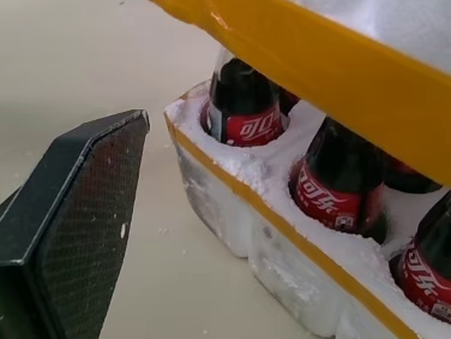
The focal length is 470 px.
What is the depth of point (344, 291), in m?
0.25
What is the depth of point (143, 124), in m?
0.10
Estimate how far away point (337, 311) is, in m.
0.27
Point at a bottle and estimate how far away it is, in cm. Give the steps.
Pixel: (242, 114)
Edge pixels: (210, 93), (280, 111)
Apparent size = sqrt((280 - 210)^2 + (111 - 93)^2) = 72 px
Actual size ≈ 5.0 cm
Distance from the camera = focal length * actual size / apparent size = 470 * 5.0 / 72 = 32.6 cm
